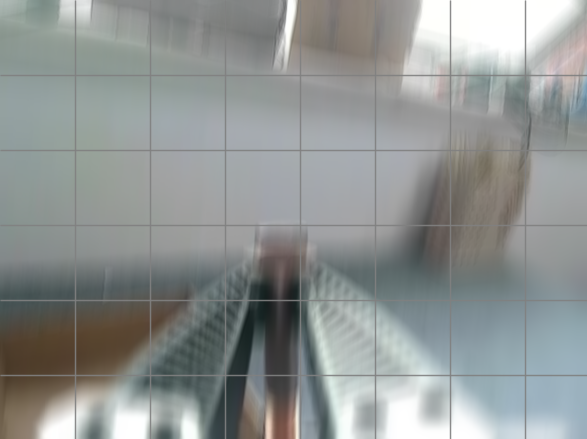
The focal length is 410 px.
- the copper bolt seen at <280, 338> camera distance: 0.112 m
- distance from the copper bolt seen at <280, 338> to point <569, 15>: 0.901 m
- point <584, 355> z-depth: 0.502 m
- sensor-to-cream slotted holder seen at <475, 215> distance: 0.641 m
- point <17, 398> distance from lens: 0.306 m
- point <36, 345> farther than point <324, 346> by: 0.228 m
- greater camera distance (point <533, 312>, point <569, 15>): point <569, 15>
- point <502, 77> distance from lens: 0.662 m
